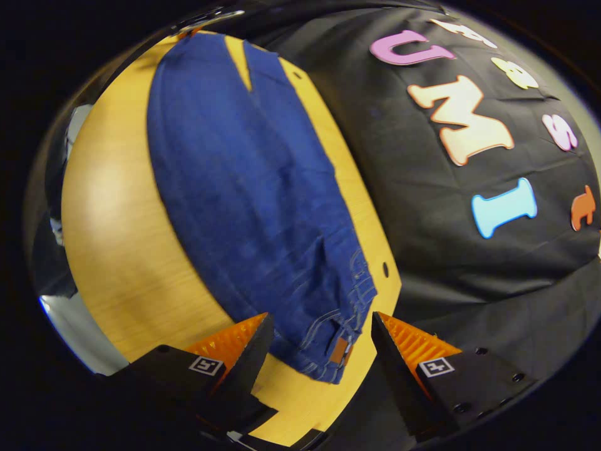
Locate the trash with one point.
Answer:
I can't see the trash here.
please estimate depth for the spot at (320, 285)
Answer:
Maybe 22.5 centimetres.
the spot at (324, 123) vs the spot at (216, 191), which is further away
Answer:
I'd go with the spot at (324, 123).
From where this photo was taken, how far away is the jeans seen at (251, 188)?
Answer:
I'd say 22.0 centimetres.
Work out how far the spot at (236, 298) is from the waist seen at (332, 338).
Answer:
About 13.9 centimetres.
